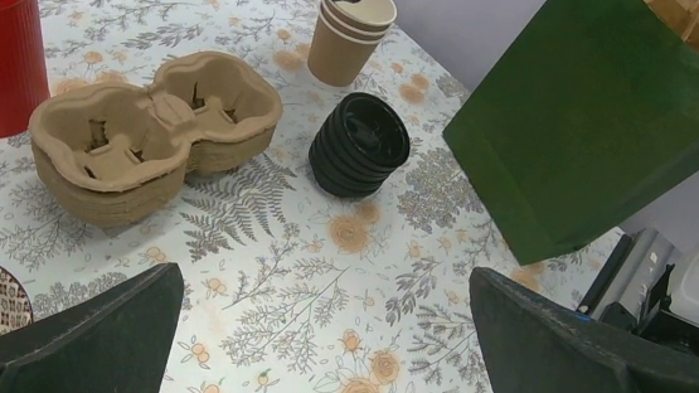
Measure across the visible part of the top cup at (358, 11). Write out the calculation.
Real span ≈ 7.5 cm
Edge pixels: (332, 11), (395, 12)
Apparent span = √((395 - 332)² + (12 - 11)²) = 63 px
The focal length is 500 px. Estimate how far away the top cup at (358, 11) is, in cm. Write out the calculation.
Distance = focal length · real span / apparent span = 500 · 7.5 / 63 = 59.5 cm
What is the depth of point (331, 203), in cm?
53.6
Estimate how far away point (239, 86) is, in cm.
48.4
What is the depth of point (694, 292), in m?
0.406
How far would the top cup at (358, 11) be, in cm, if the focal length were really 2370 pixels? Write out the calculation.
Distance = focal length · real span / apparent span = 2370 · 7.5 / 63 = 282.1 cm
